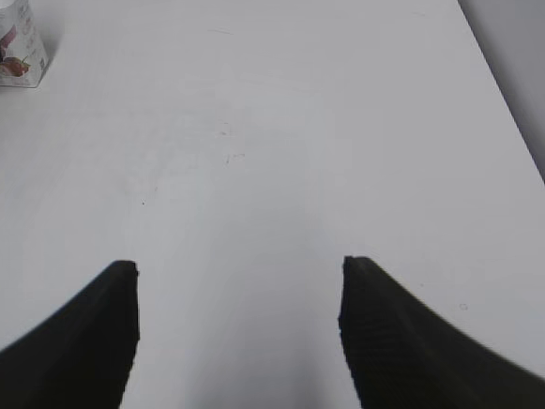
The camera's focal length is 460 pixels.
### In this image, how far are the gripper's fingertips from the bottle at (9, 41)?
Roughly 44.9 cm.

